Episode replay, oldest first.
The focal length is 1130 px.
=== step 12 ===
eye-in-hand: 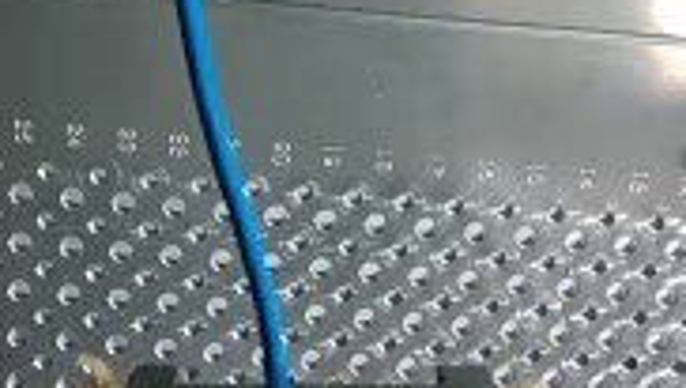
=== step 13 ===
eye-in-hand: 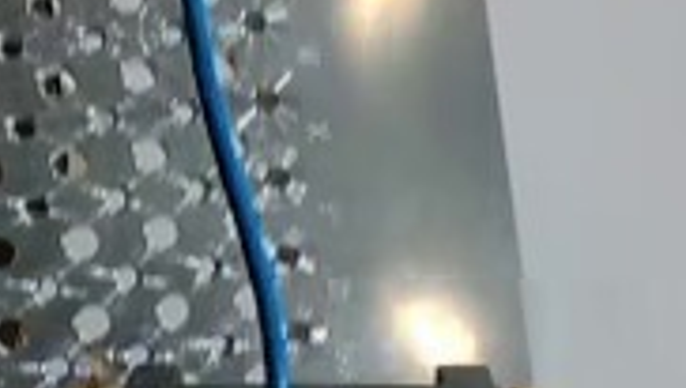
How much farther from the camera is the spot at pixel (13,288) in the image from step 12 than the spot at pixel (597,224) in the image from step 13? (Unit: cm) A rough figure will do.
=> 13cm
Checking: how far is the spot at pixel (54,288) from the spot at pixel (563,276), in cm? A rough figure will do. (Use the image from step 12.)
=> Approx. 20cm
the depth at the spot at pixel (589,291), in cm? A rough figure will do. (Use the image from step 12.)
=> Approx. 46cm
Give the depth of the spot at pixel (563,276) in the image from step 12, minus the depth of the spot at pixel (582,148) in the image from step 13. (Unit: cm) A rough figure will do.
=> 14cm
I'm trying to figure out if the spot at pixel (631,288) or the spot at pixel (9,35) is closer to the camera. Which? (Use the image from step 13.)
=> The spot at pixel (9,35)
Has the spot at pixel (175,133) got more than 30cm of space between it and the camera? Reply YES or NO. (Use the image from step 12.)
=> YES
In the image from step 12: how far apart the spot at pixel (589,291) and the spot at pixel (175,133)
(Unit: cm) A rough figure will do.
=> Approx. 18cm
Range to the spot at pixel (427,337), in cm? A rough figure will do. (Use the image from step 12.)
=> Approx. 46cm
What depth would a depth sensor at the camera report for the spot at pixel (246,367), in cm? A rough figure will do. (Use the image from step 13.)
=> Approx. 28cm
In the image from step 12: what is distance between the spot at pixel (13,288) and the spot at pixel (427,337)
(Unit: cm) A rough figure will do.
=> Approx. 17cm
